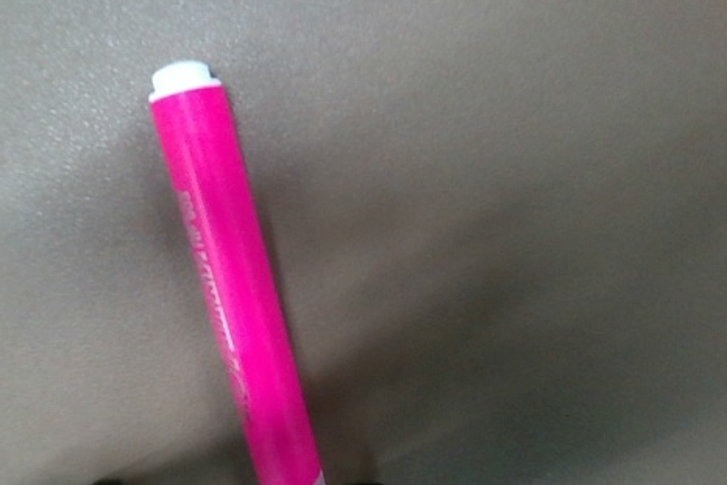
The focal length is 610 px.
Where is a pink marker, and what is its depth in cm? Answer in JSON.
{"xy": [191, 109], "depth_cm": 11.5}
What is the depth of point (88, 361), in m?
0.14
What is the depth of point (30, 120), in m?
0.12
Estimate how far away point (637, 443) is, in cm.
14.9
